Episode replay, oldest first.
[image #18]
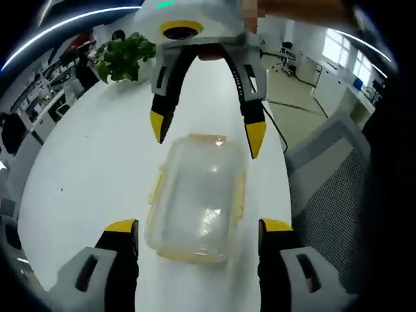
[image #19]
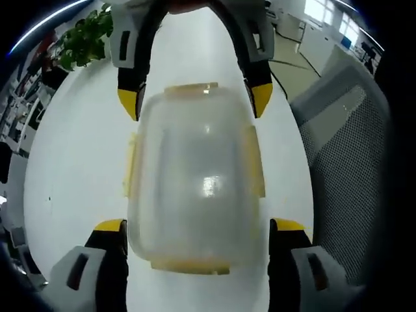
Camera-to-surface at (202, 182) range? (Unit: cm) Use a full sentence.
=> From where the picture was taken, the surface at (202, 182) is about 17.6 centimeters away.
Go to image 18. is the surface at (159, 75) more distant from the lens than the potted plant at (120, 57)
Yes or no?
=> No.
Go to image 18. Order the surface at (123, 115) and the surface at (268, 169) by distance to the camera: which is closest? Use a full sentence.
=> Checking the surface at (123, 115) against the surface at (268, 169), the one with less depth is the surface at (268, 169).
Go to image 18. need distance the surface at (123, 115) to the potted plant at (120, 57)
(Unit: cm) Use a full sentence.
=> Measured in 3D, the distance from the surface at (123, 115) to the potted plant at (120, 57) is 25.8 centimeters.
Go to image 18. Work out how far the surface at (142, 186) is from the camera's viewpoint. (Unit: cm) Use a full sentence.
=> The camera sees the surface at (142, 186) at a depth of 25.1 centimeters.
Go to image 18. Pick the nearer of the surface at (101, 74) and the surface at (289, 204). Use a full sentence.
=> Depth-wise, of the surface at (101, 74) and the surface at (289, 204), the nearer is the surface at (289, 204).
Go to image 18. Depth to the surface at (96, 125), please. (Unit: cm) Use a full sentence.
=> The range from the camera to the surface at (96, 125) is 38.7 centimeters.
